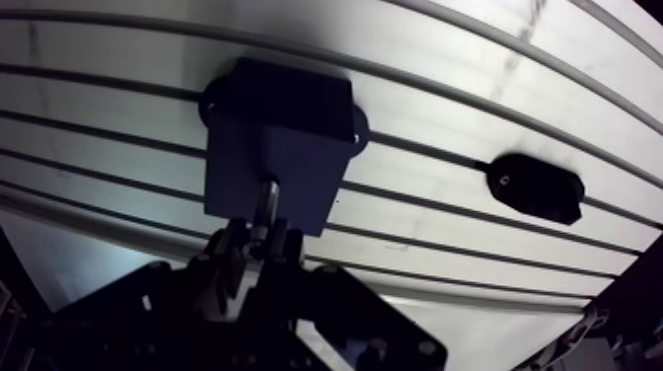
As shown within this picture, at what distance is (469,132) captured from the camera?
10.21 inches

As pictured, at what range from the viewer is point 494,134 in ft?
0.85

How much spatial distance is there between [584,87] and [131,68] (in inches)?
12.89

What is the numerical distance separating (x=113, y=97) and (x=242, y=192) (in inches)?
5.39

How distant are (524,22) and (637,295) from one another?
3.32 meters

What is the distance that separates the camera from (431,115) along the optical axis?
25.2cm

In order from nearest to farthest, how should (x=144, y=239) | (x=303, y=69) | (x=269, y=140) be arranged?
(x=269, y=140), (x=303, y=69), (x=144, y=239)

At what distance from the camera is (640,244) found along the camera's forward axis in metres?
0.34

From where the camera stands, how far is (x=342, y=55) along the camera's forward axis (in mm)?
231

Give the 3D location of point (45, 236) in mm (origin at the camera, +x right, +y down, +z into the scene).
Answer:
(-325, 47, 346)

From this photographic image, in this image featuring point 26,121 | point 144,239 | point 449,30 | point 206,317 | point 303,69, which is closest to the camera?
point 206,317

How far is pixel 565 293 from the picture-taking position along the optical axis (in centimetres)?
41.3

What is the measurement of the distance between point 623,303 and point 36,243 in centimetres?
352.1

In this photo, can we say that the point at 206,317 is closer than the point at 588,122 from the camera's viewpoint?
Yes

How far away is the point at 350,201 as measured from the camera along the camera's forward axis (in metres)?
0.31

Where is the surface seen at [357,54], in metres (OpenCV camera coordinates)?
(0.019, -0.087, 0.223)

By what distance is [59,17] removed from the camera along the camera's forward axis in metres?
0.20

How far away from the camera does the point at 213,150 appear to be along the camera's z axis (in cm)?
19.1

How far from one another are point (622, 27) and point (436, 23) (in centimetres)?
14.8

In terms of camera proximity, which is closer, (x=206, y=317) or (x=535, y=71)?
(x=206, y=317)

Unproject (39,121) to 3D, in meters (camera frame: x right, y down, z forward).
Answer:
(-0.255, -0.066, 0.259)

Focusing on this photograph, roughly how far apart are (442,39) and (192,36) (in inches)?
6.20
